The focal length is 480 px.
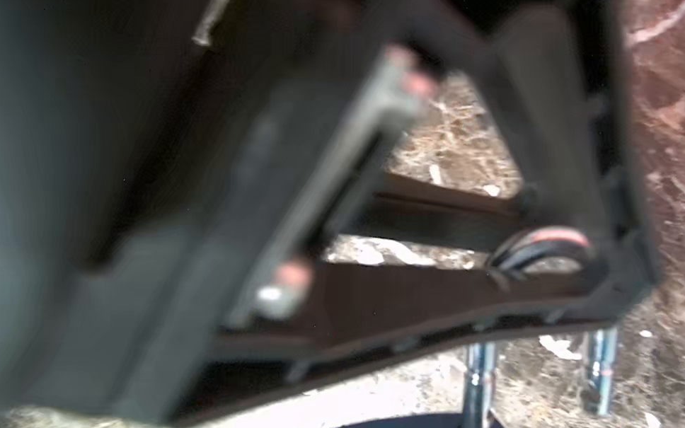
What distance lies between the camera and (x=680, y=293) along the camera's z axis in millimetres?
213

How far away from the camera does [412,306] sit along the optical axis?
64mm

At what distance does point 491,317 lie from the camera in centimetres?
7.2

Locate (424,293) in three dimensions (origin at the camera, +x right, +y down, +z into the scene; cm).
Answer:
(1.2, 1.1, 6.7)

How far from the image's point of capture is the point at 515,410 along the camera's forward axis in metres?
0.223

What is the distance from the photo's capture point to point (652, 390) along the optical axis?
213 millimetres

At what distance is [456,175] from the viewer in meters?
0.234

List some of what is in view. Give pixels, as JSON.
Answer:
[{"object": "free leg", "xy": [599, 373]}]

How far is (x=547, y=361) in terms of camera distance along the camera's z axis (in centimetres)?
22.2

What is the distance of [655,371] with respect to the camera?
0.213 meters
